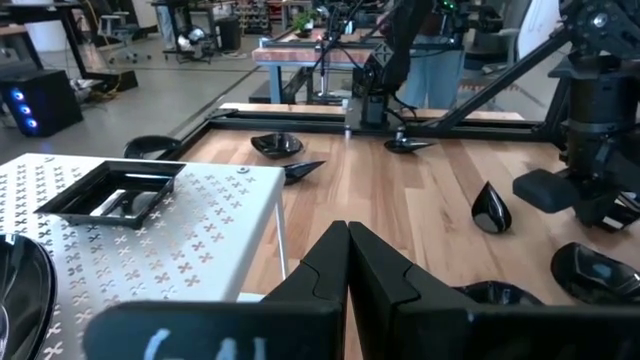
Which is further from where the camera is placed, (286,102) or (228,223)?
(286,102)

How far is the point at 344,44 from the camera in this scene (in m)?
1.755

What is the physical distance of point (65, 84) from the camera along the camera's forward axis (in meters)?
3.174

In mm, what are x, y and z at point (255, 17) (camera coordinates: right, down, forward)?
(-1207, -2993, 5833)

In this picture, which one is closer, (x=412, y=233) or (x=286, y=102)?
(x=412, y=233)

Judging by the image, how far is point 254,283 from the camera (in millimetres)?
365

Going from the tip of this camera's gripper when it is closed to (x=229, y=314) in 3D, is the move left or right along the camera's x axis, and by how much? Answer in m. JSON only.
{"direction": "left", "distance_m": 0.020}

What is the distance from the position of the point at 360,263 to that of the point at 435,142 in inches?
25.94

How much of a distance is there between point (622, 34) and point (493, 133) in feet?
1.315

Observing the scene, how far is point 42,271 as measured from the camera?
146mm

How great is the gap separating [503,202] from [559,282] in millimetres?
137

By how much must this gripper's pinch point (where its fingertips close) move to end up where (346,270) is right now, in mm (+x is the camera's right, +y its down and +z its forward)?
(-5, 0, -38)

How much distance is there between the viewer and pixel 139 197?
0.744 feet

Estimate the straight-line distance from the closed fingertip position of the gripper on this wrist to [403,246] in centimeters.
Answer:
32.7

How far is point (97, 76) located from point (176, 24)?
196.9cm

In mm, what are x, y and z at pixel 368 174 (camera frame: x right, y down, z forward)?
(82, -15, 577)

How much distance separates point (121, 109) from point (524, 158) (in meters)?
4.134

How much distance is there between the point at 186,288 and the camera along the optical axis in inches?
6.44

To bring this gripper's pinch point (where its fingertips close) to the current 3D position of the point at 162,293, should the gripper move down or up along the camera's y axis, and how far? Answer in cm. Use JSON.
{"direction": "down", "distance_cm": 3.6}

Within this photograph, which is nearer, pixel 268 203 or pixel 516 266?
pixel 268 203

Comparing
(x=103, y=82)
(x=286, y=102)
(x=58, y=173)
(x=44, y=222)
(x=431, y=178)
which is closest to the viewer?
(x=44, y=222)

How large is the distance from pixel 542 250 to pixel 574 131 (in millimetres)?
151

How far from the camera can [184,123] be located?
3270 millimetres

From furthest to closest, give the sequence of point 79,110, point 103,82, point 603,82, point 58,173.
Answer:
1. point 103,82
2. point 79,110
3. point 603,82
4. point 58,173

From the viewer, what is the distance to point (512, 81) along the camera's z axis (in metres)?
0.643

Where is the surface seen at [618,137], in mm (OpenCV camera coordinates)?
(311, -47, 336)

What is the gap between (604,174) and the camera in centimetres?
35.7
